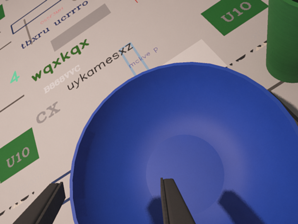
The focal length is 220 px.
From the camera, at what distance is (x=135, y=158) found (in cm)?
23.0

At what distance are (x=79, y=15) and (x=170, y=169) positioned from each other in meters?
0.29

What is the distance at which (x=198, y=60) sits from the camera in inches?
10.18

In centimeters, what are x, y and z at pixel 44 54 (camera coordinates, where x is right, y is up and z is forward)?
(-16.6, 9.1, 35.3)

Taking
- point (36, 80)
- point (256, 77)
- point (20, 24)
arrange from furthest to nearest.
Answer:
point (20, 24), point (36, 80), point (256, 77)

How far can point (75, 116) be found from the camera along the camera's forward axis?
0.28 m

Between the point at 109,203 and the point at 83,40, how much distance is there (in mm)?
240

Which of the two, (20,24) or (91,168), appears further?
(20,24)

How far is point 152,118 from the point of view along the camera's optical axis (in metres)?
0.23

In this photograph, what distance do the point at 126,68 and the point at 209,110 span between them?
12.6cm

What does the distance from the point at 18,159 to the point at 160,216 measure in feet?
0.65

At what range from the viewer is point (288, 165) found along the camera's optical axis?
0.16 meters

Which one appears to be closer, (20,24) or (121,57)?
(121,57)

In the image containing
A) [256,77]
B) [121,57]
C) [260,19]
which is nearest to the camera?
[256,77]

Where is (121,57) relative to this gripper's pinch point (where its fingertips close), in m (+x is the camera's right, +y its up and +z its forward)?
(-0.013, 0.121, 0.154)

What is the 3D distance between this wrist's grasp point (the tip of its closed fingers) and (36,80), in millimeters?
258

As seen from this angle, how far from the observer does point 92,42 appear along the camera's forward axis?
1.078ft

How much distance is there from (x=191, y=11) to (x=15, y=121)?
11.16 inches

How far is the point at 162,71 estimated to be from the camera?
0.21 m

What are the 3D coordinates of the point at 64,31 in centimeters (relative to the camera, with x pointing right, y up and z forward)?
(-13.6, 13.0, 36.0)

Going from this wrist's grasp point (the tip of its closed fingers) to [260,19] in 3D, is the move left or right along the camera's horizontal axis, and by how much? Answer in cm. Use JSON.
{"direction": "right", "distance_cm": 15.0}

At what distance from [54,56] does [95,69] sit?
86 mm

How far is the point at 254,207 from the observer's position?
173 millimetres

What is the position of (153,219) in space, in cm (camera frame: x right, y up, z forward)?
(0.4, -9.7, 20.2)

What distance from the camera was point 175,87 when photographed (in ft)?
0.72
